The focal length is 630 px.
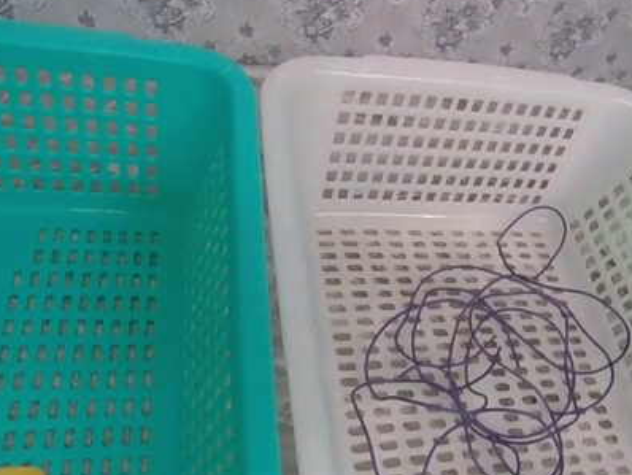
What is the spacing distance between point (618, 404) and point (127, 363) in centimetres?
29.3

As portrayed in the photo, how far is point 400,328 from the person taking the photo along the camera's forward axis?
0.376 meters

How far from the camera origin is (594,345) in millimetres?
396

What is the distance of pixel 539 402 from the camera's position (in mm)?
364

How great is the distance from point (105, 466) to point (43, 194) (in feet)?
0.533

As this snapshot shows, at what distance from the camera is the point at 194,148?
35.7cm

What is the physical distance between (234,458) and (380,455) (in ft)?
0.405

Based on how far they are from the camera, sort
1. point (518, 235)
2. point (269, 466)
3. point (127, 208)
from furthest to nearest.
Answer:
1. point (518, 235)
2. point (127, 208)
3. point (269, 466)

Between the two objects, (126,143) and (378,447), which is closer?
(378,447)

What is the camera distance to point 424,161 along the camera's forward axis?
0.412m

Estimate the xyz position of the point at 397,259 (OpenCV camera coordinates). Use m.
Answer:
(0.054, 0.015, 0.406)

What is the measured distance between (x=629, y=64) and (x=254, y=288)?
0.510 meters

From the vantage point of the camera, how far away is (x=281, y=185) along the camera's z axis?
29.3 cm

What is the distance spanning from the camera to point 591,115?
0.402 m

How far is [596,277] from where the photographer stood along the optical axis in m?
0.413

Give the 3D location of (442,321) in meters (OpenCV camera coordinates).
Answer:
(0.079, 0.053, 0.385)

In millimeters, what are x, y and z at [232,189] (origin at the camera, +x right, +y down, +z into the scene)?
(-38, -22, 291)

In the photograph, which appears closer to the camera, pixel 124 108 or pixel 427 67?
pixel 124 108

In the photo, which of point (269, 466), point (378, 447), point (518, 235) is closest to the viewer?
point (269, 466)

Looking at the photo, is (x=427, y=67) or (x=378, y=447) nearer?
(x=378, y=447)

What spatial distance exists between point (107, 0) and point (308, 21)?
0.148m

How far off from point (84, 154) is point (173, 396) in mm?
144

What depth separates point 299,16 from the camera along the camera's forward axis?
0.493 m
